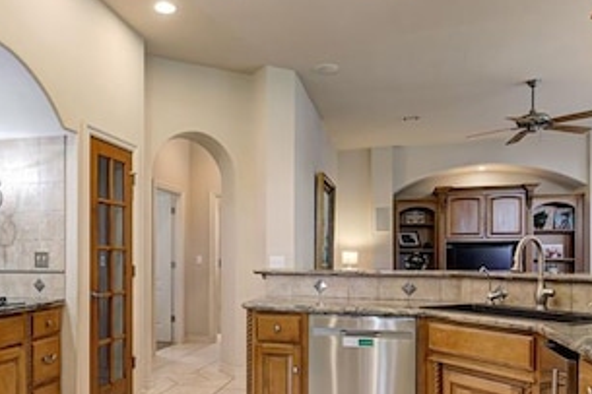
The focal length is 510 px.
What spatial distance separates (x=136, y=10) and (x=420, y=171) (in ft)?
18.5

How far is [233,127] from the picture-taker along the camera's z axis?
4.93 metres

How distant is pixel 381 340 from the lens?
9.35 ft

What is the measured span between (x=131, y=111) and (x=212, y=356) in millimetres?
3045

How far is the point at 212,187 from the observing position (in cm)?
699

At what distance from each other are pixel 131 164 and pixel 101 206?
535 mm

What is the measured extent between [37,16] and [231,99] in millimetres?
2182

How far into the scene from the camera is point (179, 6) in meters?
3.79

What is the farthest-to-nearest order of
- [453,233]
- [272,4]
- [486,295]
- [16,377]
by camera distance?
[453,233] > [272,4] > [486,295] > [16,377]

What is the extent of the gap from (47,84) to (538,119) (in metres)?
4.77

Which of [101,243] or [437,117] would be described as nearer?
[101,243]

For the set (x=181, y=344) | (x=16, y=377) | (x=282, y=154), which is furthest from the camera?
(x=181, y=344)

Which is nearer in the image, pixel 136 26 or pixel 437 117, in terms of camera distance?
pixel 136 26

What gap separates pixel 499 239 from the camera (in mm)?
8179

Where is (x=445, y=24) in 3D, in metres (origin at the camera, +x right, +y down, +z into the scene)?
(1.10, -1.29, 4.35)

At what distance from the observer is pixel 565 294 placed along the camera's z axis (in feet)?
9.30

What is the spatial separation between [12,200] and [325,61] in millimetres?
2952

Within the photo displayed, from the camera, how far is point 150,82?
452cm

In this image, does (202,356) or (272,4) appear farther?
(202,356)

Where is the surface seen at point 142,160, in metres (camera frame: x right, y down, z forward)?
(-1.28, -0.29, 4.16)

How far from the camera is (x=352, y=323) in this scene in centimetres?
290

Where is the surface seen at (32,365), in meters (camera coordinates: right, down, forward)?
(-1.53, 0.98, 2.71)

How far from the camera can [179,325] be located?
6.57 metres
